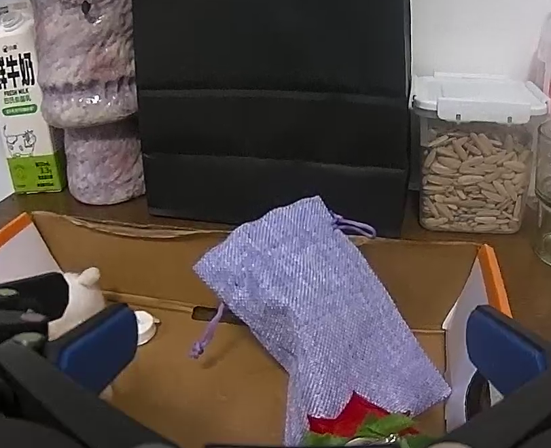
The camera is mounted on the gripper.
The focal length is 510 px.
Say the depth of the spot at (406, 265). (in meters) 0.301 m
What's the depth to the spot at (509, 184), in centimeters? 40.3 cm
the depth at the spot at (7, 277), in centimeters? 32.8 cm
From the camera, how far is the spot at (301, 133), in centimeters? 43.4 cm
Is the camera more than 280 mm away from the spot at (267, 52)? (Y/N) Y
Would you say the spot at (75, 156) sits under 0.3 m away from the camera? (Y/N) N
